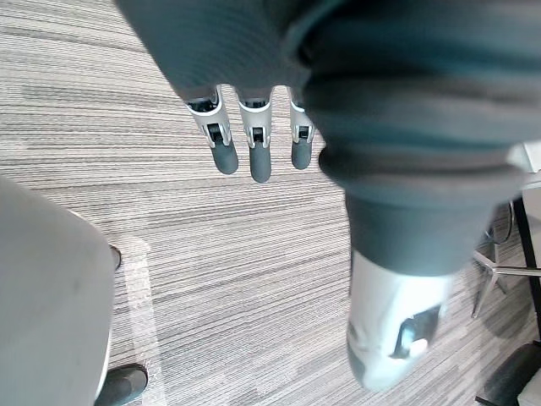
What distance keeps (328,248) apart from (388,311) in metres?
0.65

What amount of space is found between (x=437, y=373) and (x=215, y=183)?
0.97 meters

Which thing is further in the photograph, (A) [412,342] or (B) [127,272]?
(B) [127,272]

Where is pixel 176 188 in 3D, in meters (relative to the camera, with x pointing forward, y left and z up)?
(0.505, 0.204, 0.046)

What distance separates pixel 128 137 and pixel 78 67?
0.459 feet

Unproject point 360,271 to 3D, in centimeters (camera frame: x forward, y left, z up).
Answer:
(6.1, -2.0, -1.5)

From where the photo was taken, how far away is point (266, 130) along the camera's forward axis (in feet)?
0.44

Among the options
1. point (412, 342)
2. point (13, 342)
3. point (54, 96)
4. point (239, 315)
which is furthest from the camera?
point (239, 315)

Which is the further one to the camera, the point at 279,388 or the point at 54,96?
the point at 279,388

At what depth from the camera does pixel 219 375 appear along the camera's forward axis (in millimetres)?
513

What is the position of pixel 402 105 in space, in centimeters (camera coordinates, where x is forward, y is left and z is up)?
(3.1, -1.5, 1.3)

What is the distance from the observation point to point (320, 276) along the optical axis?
26.31 inches

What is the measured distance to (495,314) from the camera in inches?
44.46

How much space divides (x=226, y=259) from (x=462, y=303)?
977 millimetres

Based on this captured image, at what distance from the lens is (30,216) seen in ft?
0.54

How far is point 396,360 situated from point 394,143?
2.19 inches

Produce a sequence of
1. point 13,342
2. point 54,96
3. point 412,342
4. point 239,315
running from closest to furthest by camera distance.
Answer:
1. point 412,342
2. point 13,342
3. point 54,96
4. point 239,315

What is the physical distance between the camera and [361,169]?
0.04 metres

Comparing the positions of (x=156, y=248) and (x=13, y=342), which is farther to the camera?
(x=156, y=248)

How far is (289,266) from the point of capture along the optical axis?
62.2 centimetres

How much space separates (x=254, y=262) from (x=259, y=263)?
1.5cm

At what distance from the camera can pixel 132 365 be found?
444 mm

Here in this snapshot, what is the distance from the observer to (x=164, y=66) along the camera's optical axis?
0.07 m
